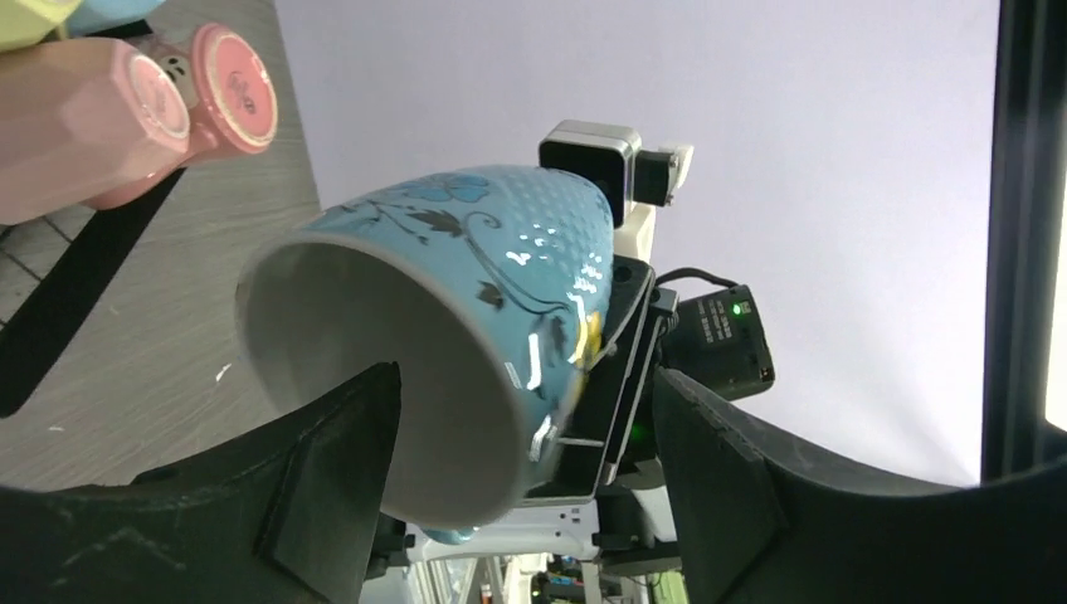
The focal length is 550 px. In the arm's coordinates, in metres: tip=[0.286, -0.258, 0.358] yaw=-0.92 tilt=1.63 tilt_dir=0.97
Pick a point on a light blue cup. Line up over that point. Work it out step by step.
Light blue cup: pixel (442, 277)
Spot straight below the gripper: (433, 384)
Error right in the picture ≈ -0.047 m
Error up in the picture ≈ -0.030 m (measured parallel to the ground, though from here the point appears above the landing spot)
Picture right, in the arm's axes = (cos(yaw), sin(yaw)) = (cos(-0.92), sin(-0.92)) = (0.606, -0.796)
Picture up, in the arm's axes = (-sin(yaw), cos(yaw)) = (0.796, 0.606)
Move = error right × picture right + error up × picture up = -0.047 × (0.606, -0.796) + (-0.030) × (0.796, 0.606) = (-0.052, 0.019) m
Target = tip + move = (0.286, -0.258) + (-0.052, 0.019) = (0.234, -0.239) m
Distance to move = √((-0.052)² + 0.019²) = 0.055 m
Lined up before moving (within 0.02 m)? 0.055 ≥ 0.02, so no
